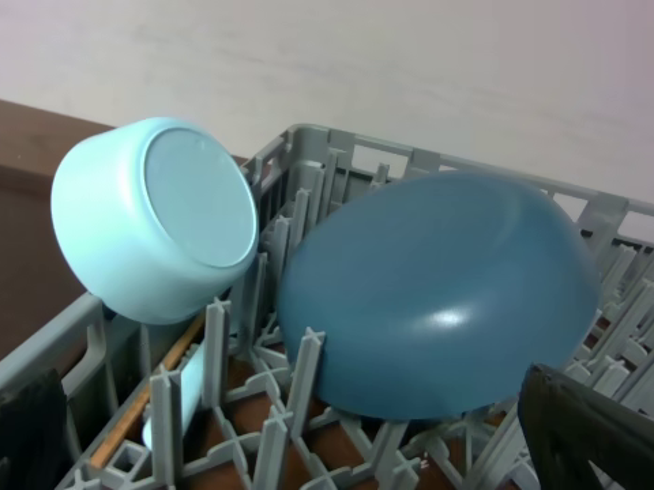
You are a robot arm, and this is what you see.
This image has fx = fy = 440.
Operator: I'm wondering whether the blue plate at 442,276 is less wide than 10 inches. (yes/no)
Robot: yes
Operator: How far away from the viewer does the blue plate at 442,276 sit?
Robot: around 22.3 centimeters
